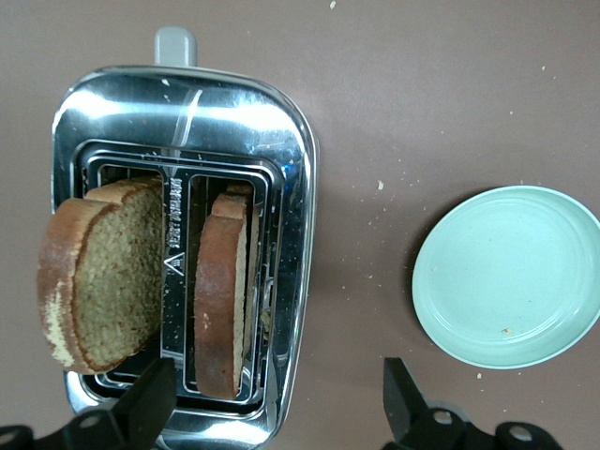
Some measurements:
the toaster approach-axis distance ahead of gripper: 3.8 cm
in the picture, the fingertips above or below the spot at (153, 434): Above
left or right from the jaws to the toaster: Left
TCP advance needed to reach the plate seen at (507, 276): 22.2 cm
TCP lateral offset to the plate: 22.9 cm right
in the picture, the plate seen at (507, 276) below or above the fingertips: Above
